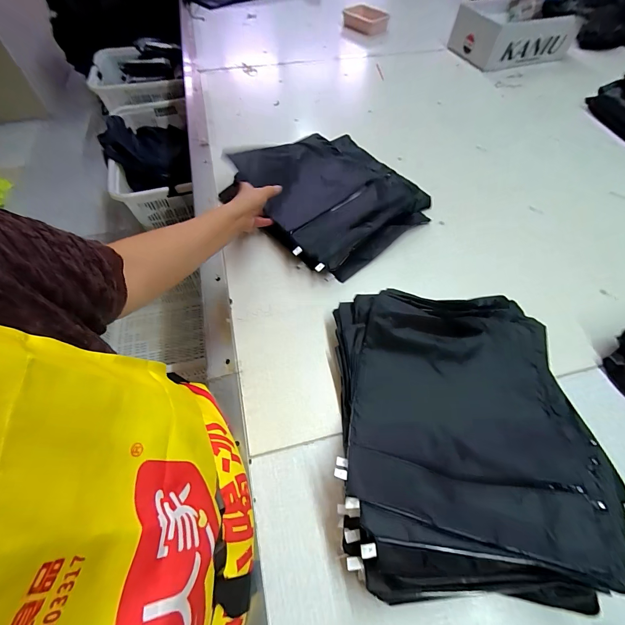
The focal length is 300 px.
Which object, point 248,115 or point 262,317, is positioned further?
point 248,115

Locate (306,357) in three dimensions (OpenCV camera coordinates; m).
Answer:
(-0.009, 0.075, 0.504)

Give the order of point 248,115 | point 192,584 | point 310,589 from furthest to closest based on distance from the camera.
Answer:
point 248,115, point 310,589, point 192,584

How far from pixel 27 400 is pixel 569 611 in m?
0.564

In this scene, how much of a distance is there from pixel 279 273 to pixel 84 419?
441mm

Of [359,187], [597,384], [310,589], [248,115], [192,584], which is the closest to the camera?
[192,584]

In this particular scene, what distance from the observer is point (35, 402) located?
0.156 metres

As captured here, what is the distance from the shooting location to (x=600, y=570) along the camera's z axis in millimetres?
297

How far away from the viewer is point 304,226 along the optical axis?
1.905ft

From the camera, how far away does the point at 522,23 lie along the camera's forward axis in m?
1.040

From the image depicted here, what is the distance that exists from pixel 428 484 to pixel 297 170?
64.2 centimetres

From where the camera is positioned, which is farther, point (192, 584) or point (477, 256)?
point (477, 256)

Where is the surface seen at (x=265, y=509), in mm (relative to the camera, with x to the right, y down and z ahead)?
(-60, 254, 392)

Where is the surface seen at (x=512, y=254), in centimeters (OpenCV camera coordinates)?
(44.9, -13.1, 68.3)

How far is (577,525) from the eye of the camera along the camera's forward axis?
321 millimetres

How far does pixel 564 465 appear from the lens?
362mm

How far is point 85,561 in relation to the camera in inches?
6.10

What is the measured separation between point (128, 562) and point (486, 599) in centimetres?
40.2

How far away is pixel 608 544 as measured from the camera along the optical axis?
30.8cm

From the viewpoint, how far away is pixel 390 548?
30.7 cm

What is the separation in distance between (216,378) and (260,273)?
0.216m

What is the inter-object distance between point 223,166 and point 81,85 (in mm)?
2216
